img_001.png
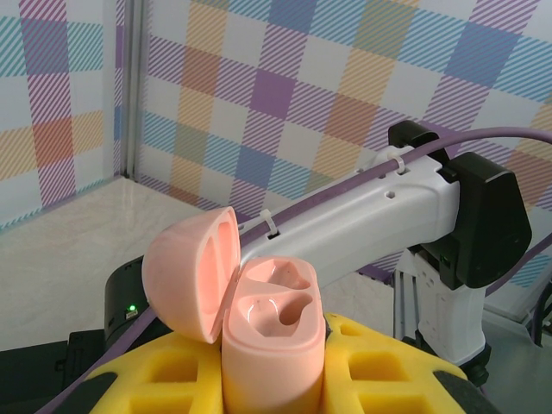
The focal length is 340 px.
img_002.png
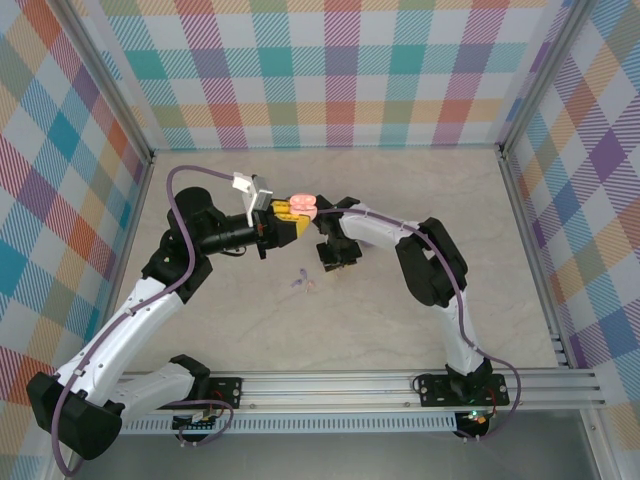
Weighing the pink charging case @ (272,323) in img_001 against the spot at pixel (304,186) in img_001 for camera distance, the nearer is the pink charging case @ (272,323) in img_001.
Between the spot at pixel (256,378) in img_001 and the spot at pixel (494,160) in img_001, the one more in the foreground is the spot at pixel (256,378) in img_001.
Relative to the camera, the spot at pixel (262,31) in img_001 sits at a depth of 27.0 inches.
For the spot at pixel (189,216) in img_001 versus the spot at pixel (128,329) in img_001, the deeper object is the spot at pixel (189,216) in img_001.
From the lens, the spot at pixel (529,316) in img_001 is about 29.0 inches away.
